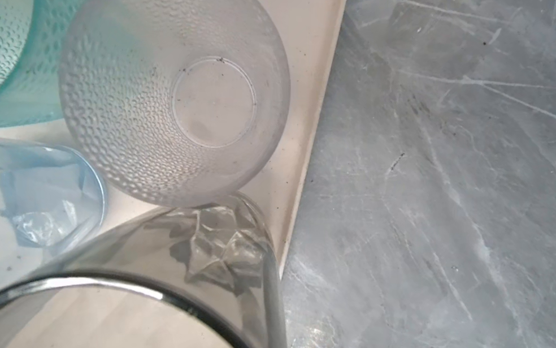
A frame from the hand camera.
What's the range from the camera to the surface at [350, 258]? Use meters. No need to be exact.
Approximately 0.24 m.
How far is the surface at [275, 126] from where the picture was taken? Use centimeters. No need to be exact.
Its depth is about 13 cm.
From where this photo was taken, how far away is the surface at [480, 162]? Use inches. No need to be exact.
Approximately 9 in.
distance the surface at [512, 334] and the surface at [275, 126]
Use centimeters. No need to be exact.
~23 cm
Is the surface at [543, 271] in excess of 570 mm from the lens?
No
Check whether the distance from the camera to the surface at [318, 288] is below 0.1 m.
No
